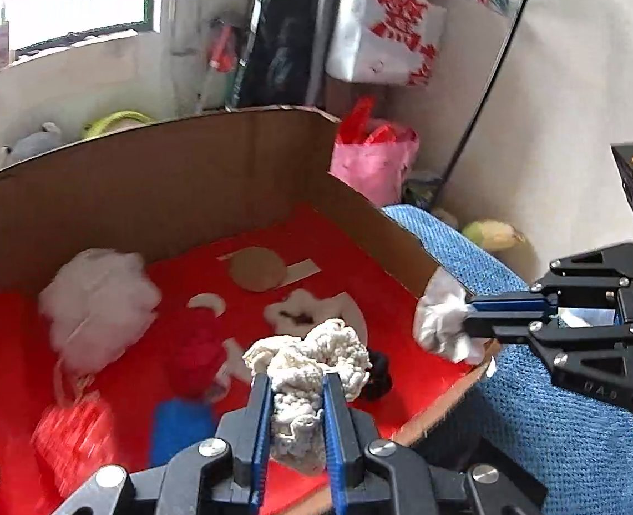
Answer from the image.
**Can you tell me whether the red knit at (198,350) or pixel (158,73) is closer to the camera?**
the red knit at (198,350)

**Which one is more in the foreground, the white puff at (98,300) or the red-lined box at (239,178)?**
the white puff

**Does pixel (149,48) lie farther from the camera than pixel (234,329)?**
yes

**How far is it from the red-lined box at (239,178) over to pixel (149,48)?**
148.4 cm

**How far is pixel (453,210) from me, looking through this camera?**
109.1 cm

**What depth does the camera see pixel (263,215) at?**
36.4 cm

**How far back from the lens is pixel (243,491)?**
6.3 cm

**Determine the distance from pixel (234,329) to the red knit at (198,350).**
6.1 cm

